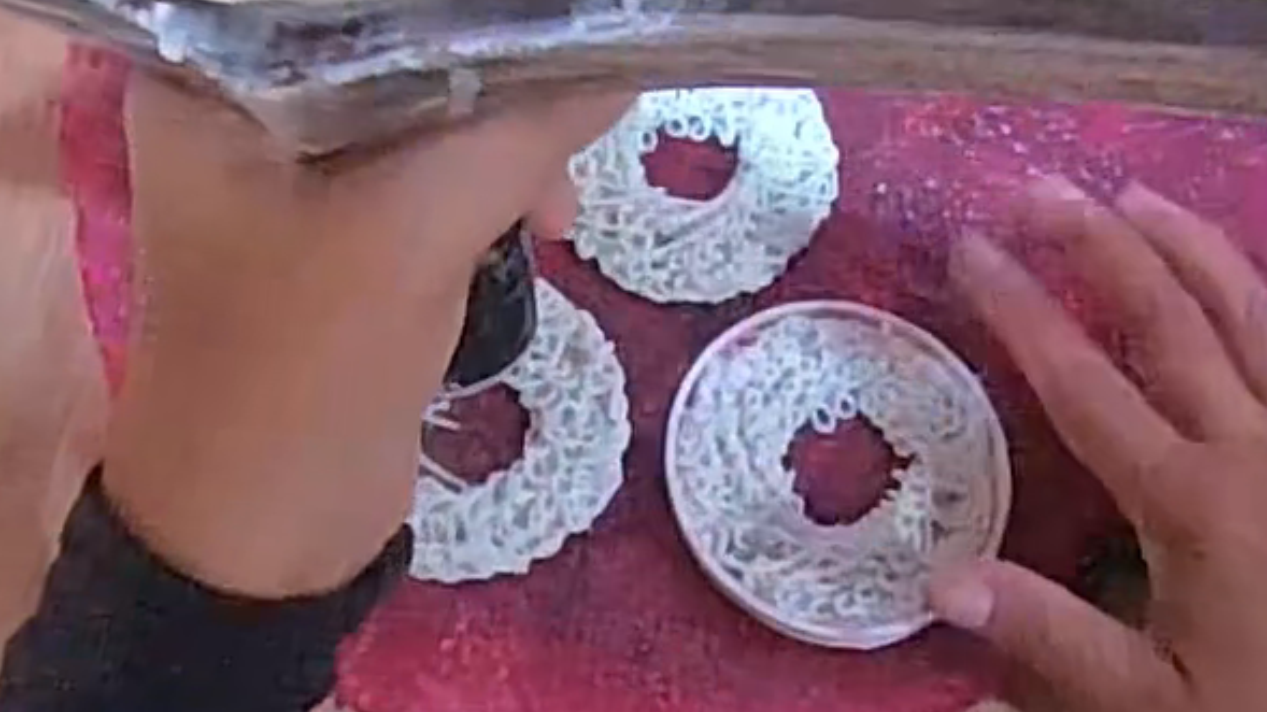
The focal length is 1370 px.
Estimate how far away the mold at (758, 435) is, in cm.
35.5
